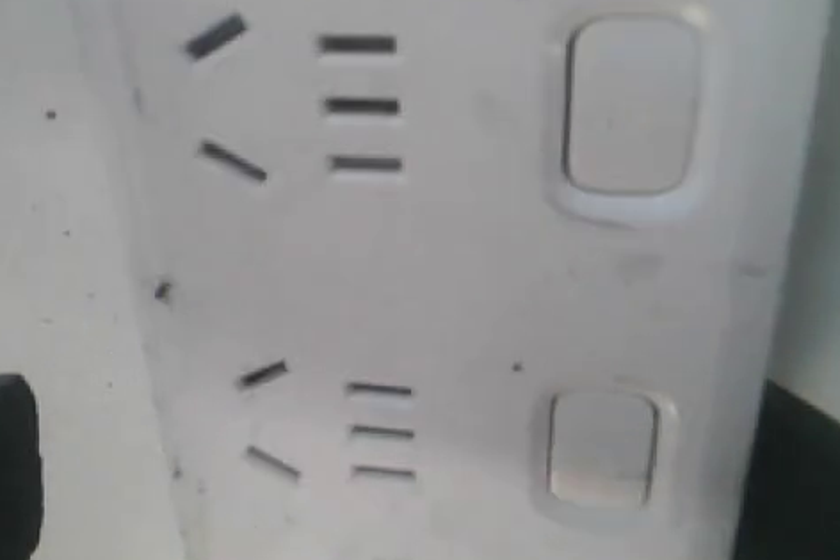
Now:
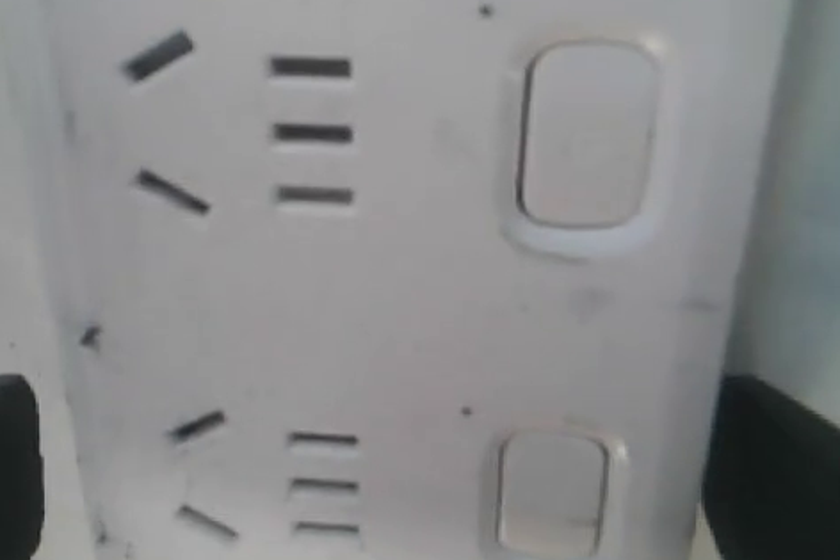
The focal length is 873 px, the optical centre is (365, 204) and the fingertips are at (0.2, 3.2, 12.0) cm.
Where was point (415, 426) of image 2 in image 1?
[467, 379]
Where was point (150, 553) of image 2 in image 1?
[220, 489]
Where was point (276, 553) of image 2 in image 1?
[337, 494]
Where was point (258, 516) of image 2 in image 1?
[319, 458]
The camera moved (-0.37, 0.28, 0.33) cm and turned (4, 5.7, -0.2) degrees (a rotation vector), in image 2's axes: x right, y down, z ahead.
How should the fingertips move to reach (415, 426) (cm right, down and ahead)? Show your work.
In image 1: (467, 379)
Lens distortion: small
Without the rotation = (467, 379) rotated by (-4, -5.7, 0.2) degrees = (380, 442)
Shift in x = 380 - 415 = -35 px
Pixels from centre = 380 - 365 = 15 px
Depth = (focal length * move right - pixels from centre * move ahead) / shift = (873 * (-0.37) - 15 * 0.33) / (-35) = (-323.01 - 4.95) / (-35) = -327.96 / (-35) = 9.4 cm
Right of the camera = (x - centre x) * depth / focal length = (415 - 365) * 9.4 / 873 = 0.5 cm
Down from the camera = (y - centre y) * depth / focal length = (426 - 204) * 9.4 / 873 = 2.4 cm
From the fingertips = (right, down, depth) - fingertips = (0.5, 2.4, 9.4) - (0.2, 3.2, 12.0) = (0.3, -0.8, -2.6) cm
Is that point where the fingertips would close? maybe
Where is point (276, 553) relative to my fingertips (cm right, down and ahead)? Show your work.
In image 1: (337, 494)
Lens distortion: small
Without the rotation = (337, 494) rotated by (-4, -5.7, 0.2) degrees = (246, 566)
Shift in x = 246 - 276 = -30 px
Pixels from centre = 246 - 365 = -119 px
Depth = (focal length * move right - pixels from centre * move ahead) / shift = (873 * (-0.37) - (-119) * 0.33) / (-30) = (-323.01 - (-39.27)) / (-30) = -283.74 / (-30) = 9.5 cm
Right of the camera = (x - centre x) * depth / focal length = (276 - 365) * 9.5 / 873 = -1.0 cm
Down from the camera = (y - centre y) * depth / focal length = (553 - 204) * 9.5 / 873 = 3.8 cm
From the fingertips = (right, down, depth) - fingertips = (-1.0, 3.8, 9.5) - (0.2, 3.2, 12.0) = (-1.2, 0.6, -2.5) cm
Is that point where the fingertips would close? maybe
